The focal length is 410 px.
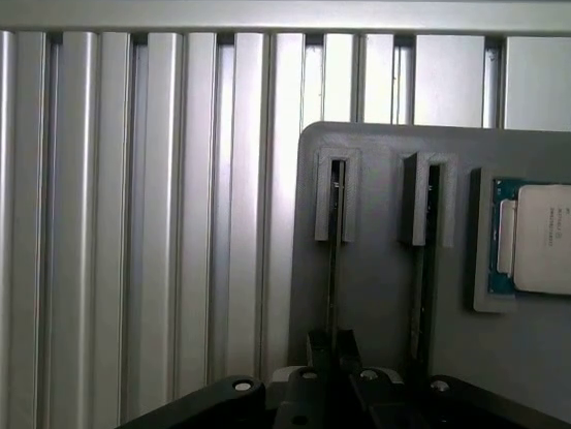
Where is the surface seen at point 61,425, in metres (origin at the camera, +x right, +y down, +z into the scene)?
(-0.104, 0.098, 0.187)

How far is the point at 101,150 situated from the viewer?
0.621 feet

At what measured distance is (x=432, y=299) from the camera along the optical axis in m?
0.148

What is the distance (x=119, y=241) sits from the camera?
18.7cm

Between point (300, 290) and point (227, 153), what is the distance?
0.070 m

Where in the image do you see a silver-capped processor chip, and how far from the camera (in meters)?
[564, 239], 0.152 meters

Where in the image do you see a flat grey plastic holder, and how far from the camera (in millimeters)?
(375,279), 171 millimeters

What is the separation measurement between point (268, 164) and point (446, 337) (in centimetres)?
10.7

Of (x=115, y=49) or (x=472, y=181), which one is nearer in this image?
(x=472, y=181)

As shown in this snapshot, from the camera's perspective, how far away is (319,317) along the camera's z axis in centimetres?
17.4

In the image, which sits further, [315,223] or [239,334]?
[239,334]

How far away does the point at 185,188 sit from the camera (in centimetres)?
18.6

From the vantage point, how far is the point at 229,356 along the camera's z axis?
182mm

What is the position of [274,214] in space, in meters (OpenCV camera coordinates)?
(-0.005, 0.000, 0.182)

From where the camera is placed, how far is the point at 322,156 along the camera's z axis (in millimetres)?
152

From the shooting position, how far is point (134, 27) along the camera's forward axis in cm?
18.9

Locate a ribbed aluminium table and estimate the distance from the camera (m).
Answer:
[123,228], 0.187 m

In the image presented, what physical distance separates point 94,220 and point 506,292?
0.593 feet

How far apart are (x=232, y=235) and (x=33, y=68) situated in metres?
0.122
